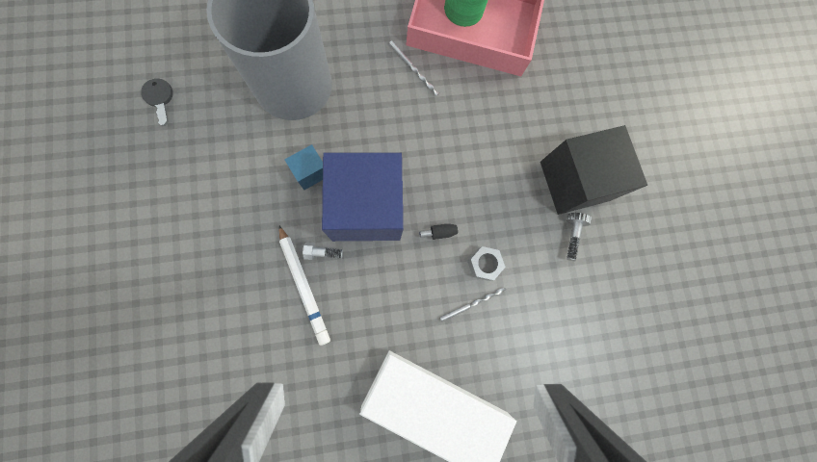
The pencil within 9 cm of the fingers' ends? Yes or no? no
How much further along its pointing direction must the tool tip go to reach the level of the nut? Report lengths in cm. 21.5 cm
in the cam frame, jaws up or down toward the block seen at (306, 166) up
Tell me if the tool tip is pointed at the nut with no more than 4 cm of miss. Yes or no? no
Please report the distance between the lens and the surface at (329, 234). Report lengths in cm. 28.6 cm
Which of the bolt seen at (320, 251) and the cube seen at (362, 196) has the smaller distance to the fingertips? the cube
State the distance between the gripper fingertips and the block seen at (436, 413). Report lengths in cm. 20.2 cm
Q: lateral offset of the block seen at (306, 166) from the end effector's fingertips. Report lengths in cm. left 8.3 cm
